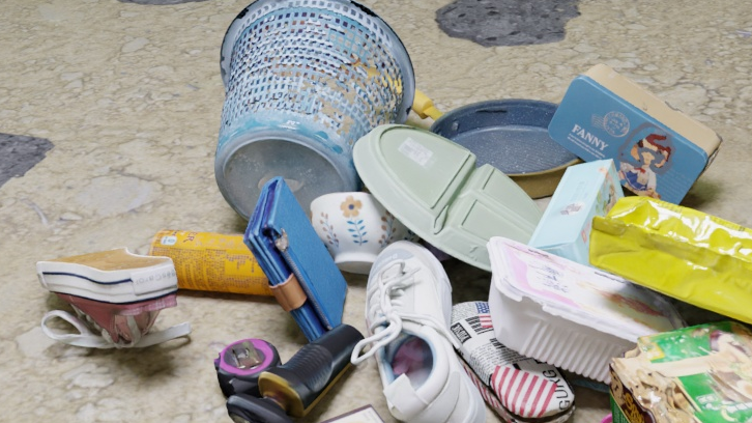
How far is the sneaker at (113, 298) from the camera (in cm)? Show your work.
Edges: (41, 325), (190, 326)
Actual size across the view: about 13.6 cm
Size in pixels = sqrt((190 - 41)^2 + (326 - 325)^2) = 149 px
Focal length: about 950 px
Distance = focal length * actual size / size in pixels = 950 * 13.6 / 149 = 86.7 cm
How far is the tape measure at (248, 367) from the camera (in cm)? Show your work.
Edges: (214, 363), (281, 363)
Actual size across the view: about 5.8 cm
Size in pixels = 281 - 214 = 67 px
Distance = focal length * actual size / size in pixels = 950 * 5.8 / 67 = 82.2 cm
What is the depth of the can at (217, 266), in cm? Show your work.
Edges: (148, 254), (257, 263)
Actual size across the view: about 10.8 cm
Size in pixels = sqrt((257 - 148)^2 + (263 - 254)^2) = 109 px
Distance = focal length * actual size / size in pixels = 950 * 10.8 / 109 = 94.1 cm
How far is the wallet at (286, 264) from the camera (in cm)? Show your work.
Edges: (259, 193), (339, 326)
Actual size across the view: about 14.1 cm
Size in pixels = sqrt((339 - 259)^2 + (326 - 193)^2) = 155 px
Distance = focal length * actual size / size in pixels = 950 * 14.1 / 155 = 86.4 cm
